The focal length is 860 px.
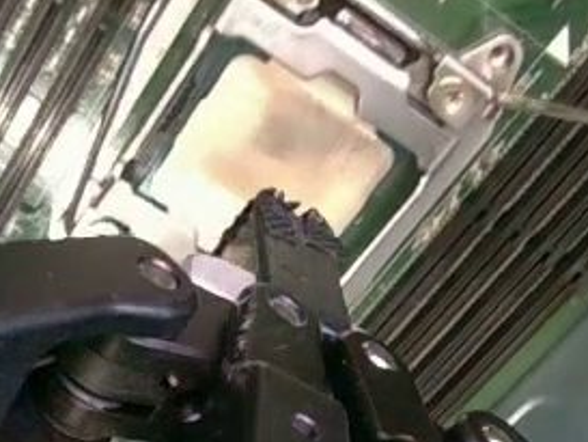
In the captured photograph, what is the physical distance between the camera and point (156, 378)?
108mm

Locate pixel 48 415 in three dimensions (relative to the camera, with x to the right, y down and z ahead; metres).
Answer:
(-0.031, 0.024, 0.103)

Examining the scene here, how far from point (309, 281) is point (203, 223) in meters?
0.057

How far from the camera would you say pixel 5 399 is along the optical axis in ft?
0.308

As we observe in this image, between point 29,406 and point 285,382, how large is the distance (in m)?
0.032

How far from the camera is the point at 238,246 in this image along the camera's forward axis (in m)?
0.158

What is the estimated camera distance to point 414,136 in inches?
7.54

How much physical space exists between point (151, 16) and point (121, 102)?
0.020 meters

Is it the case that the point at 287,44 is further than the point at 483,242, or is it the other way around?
the point at 483,242

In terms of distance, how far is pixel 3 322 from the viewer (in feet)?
0.283

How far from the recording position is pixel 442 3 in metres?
0.186

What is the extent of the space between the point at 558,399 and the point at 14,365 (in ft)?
0.529

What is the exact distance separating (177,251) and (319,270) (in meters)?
0.058

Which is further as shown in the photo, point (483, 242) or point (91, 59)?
point (483, 242)

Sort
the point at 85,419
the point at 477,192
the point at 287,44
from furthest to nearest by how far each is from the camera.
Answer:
the point at 477,192 > the point at 287,44 > the point at 85,419

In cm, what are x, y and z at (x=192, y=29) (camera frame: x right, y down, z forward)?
(-2.2, -4.0, 18.2)

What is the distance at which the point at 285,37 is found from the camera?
0.180 metres

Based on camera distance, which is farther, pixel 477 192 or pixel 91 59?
pixel 477 192

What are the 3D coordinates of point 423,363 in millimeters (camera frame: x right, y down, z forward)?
(33, 37, 223)

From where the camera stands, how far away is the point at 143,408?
0.109 meters

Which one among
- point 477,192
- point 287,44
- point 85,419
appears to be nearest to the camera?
point 85,419

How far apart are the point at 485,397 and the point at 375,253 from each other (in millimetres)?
55

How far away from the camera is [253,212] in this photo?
0.526 feet
